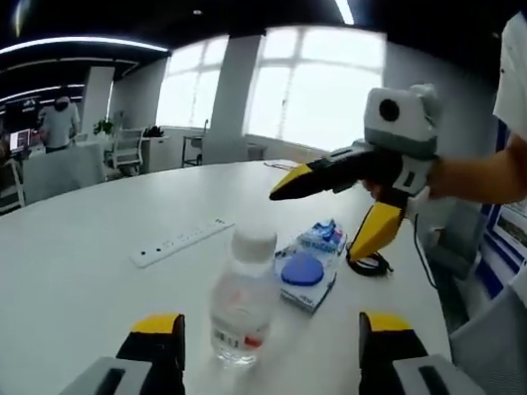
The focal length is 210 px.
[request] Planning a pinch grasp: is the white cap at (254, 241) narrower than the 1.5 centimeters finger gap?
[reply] no
